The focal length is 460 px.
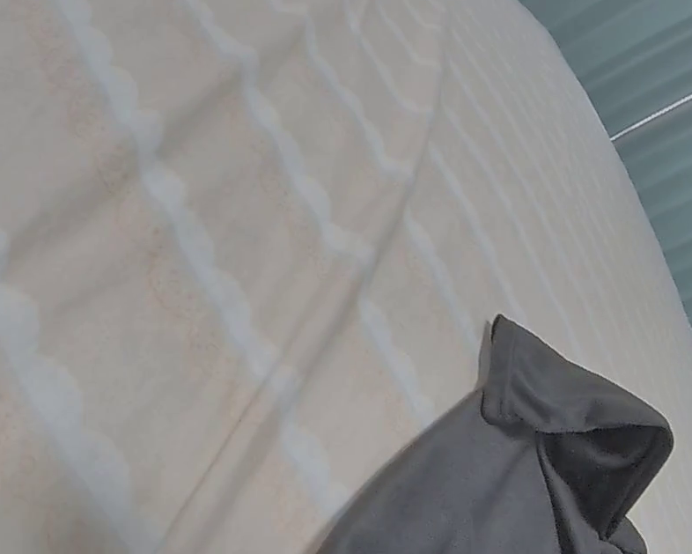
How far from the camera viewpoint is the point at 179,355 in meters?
0.158

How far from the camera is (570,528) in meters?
0.250

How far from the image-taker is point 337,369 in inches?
7.83

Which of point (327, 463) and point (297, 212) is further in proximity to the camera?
point (297, 212)

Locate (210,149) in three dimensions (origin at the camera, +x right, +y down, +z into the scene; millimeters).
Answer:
(-61, -60, 211)

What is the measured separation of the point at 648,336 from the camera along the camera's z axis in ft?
2.022

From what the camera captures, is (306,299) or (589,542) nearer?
(306,299)

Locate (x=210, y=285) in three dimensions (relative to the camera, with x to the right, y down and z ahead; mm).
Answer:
(-53, 2, 180)

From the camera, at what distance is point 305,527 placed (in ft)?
0.502

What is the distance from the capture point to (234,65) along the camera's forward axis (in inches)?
9.63

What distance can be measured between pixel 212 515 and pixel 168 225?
4.38 inches

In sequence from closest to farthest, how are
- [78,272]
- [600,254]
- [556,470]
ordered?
[78,272] < [556,470] < [600,254]

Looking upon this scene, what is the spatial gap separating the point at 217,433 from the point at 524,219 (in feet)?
1.170

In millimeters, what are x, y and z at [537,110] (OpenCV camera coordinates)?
(268, -253, 642)

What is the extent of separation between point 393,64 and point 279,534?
0.351 m

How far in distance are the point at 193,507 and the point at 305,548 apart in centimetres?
4.7

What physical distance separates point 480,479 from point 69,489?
7.67 inches

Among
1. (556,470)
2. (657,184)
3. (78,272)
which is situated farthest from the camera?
(657,184)

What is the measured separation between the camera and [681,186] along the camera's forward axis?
1282mm

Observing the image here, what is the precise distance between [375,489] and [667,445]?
178mm

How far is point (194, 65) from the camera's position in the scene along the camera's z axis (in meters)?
0.227

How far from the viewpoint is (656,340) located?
64.5 cm

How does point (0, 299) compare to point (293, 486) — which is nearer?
point (0, 299)
